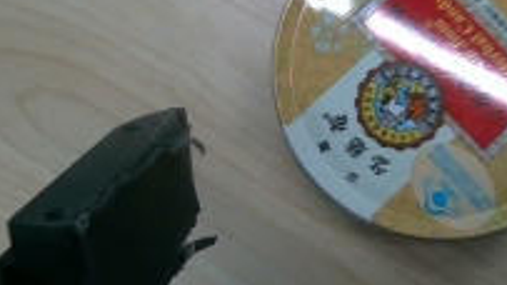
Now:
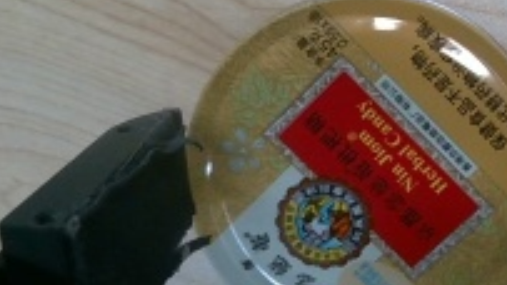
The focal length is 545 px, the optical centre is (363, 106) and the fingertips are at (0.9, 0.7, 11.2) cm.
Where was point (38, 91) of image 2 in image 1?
[85, 6]
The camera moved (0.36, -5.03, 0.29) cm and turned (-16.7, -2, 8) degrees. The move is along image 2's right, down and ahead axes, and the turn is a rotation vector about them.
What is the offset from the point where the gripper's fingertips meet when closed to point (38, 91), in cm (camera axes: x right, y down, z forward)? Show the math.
Same point in image 1: (85, 6)
Lens distortion: small
Corrected for the turn = (85, 6) rotated by (16.7, 2, -8) degrees = (61, -125)
Parallax in y = -125 - 91 = -216 px
Pixels from centre = -125 - 106 = -231 px
Depth = (focal length * move down - pixels from centre * move ahead) / parallax = (545 * (-5.03) - (-231) * 0.29) / (-216) = (-2741.35 - (-66.99)) / (-216) = -2674.36 / (-216) = 12.4 cm
Right of the camera = (x - centre x) * depth / focal length = (38 - 363) * 12.4 / 545 = -7.4 cm
Down from the camera = (y - centre y) * depth / focal length = (91 - 106) * 12.4 / 545 = -0.3 cm
Offset = (right, down, depth) - fingertips = (-7.4, -0.3, 12.4) - (0.9, 0.7, 11.2) = (-8.3, -1.0, 1.2) cm
Between the fingers? no
